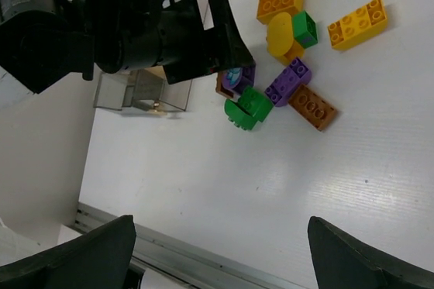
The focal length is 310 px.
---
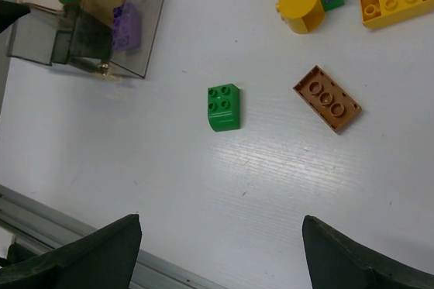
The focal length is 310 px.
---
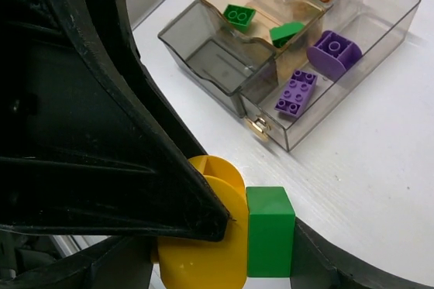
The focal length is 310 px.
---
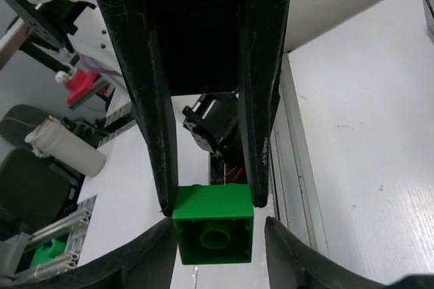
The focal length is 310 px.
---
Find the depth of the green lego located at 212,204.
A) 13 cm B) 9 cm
A

